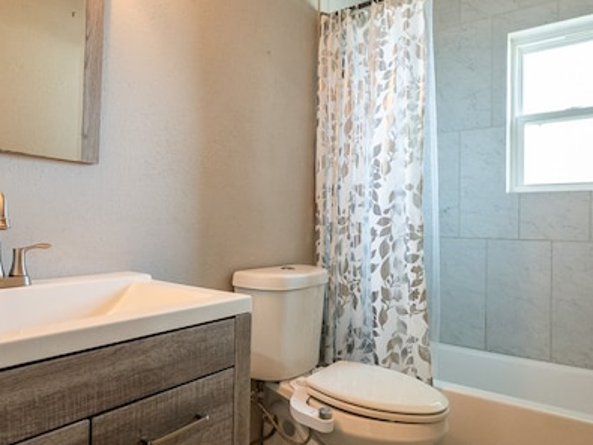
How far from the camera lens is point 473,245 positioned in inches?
93.0

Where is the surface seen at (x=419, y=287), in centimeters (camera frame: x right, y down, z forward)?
(48, 26, 163)

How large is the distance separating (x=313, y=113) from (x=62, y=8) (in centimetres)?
116

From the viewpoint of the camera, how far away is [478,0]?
2350 mm

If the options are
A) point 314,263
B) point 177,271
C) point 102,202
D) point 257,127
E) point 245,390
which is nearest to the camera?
point 245,390

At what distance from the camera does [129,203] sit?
1.20m

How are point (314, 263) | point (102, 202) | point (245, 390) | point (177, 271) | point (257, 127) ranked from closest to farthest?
point (245, 390)
point (102, 202)
point (177, 271)
point (257, 127)
point (314, 263)

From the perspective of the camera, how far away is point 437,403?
125 cm

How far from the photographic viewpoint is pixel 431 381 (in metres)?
1.63

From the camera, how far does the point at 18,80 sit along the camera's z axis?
0.96 m

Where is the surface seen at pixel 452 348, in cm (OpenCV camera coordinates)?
(89, 72, 236)

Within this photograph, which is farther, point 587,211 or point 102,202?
point 587,211

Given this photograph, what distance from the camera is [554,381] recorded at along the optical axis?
209 centimetres

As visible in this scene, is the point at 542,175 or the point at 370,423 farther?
the point at 542,175

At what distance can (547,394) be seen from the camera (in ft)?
6.88

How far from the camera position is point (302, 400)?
1.34 m

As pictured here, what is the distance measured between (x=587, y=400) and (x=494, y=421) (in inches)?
30.0

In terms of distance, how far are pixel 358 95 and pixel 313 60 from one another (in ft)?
1.06

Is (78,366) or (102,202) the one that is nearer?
(78,366)

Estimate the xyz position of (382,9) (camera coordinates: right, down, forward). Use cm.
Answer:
(36, -91, 174)

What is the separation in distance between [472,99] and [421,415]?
1.83 metres

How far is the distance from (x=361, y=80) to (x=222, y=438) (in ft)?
4.93

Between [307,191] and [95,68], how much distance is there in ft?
3.49
